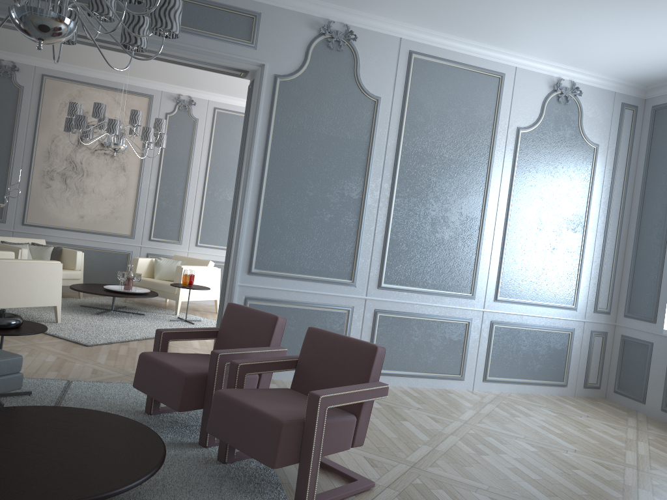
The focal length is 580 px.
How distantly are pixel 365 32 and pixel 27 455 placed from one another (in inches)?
139

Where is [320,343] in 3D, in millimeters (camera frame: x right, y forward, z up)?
(-64, 2764, -496)

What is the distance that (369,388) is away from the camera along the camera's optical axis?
244 centimetres

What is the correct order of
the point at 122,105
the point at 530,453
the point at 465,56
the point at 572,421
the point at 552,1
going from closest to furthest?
the point at 530,453 < the point at 552,1 < the point at 572,421 < the point at 465,56 < the point at 122,105

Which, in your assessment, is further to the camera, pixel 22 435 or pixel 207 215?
pixel 207 215

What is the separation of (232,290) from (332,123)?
142 cm

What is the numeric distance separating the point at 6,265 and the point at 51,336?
27.2 inches

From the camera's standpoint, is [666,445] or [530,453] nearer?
[530,453]

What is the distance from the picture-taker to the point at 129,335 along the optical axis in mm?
4983

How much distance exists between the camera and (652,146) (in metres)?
4.95

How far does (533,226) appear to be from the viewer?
189 inches

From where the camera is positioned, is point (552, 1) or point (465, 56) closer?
point (552, 1)

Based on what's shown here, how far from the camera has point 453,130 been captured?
456cm

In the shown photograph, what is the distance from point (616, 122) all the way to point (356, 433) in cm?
391

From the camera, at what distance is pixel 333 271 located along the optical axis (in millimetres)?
4310

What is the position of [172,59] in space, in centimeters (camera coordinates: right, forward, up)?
(-115, 411, 128)

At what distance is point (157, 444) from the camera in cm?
211

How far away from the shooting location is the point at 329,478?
260 cm

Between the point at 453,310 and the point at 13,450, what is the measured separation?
339 cm

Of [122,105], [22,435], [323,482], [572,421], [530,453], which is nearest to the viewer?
[22,435]

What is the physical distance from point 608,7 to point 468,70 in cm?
116

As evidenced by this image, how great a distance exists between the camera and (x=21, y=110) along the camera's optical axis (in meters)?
6.91

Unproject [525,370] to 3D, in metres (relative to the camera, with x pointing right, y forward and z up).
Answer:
(1.61, 4.84, -1.09)
